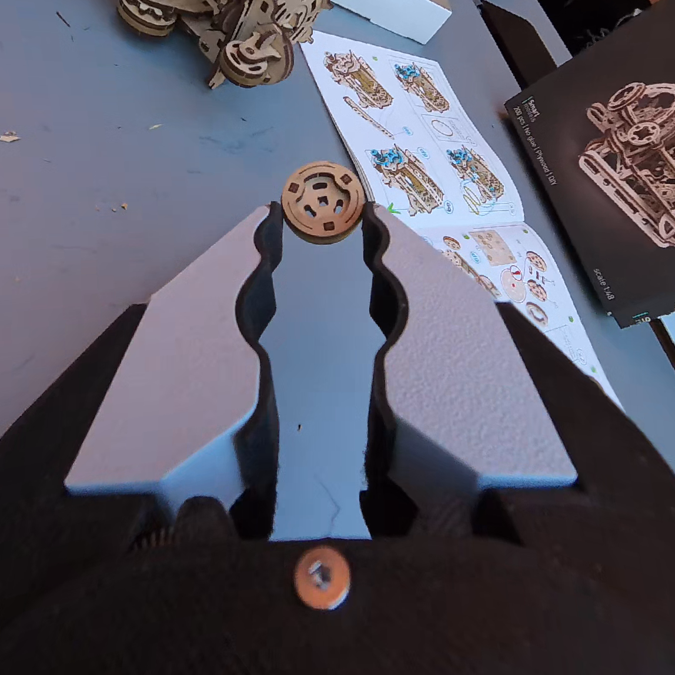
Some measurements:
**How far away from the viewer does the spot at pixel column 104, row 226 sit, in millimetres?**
173 millimetres

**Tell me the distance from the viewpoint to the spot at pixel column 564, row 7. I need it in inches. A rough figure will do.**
74 inches

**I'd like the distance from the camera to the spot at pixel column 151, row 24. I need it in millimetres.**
193 millimetres

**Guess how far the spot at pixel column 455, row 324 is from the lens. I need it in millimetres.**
90 millimetres

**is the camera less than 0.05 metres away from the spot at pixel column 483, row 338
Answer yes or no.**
no

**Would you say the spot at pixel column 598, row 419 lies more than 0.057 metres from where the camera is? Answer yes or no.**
yes

